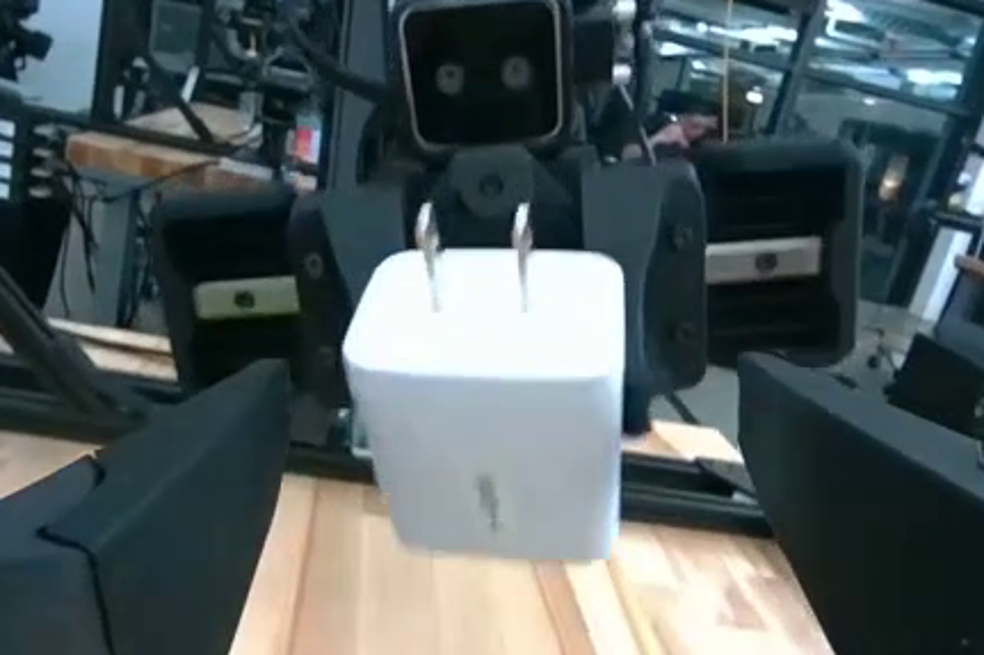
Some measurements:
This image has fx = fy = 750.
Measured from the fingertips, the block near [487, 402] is 1.1 centimetres away.
